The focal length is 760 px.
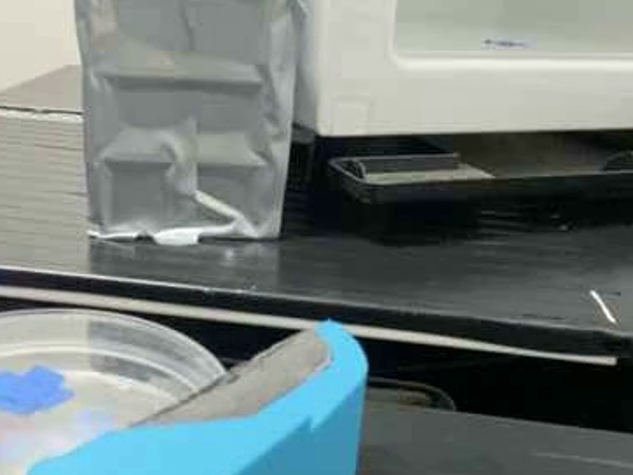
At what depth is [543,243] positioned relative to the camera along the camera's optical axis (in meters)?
0.362

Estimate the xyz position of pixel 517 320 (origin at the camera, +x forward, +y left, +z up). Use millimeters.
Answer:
(287, -72, -30)

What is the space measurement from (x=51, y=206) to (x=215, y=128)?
0.343 ft

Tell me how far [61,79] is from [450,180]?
500mm

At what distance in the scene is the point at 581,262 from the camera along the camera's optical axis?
34.4cm

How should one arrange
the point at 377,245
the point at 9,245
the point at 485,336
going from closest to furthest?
the point at 485,336 → the point at 9,245 → the point at 377,245

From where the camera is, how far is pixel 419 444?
202 millimetres

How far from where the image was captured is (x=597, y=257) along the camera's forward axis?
350mm

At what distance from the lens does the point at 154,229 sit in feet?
1.098

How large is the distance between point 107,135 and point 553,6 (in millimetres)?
447

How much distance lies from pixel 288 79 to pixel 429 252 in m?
0.098

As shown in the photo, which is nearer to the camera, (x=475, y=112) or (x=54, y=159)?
(x=475, y=112)

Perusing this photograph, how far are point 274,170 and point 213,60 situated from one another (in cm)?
5.4

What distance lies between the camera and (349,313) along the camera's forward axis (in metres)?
0.292

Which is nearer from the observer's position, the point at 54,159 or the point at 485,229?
the point at 485,229

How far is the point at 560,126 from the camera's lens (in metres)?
0.419

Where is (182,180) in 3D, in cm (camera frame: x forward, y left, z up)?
(32.9, 5.9, 2.5)

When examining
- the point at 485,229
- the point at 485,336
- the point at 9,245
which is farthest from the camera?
the point at 485,229

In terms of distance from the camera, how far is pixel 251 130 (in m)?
0.325

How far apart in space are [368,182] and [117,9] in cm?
12.7

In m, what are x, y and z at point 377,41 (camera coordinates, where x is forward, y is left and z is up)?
(0.355, -0.027, 0.090)

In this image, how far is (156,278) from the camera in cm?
30.1

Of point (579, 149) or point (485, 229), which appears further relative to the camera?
point (579, 149)
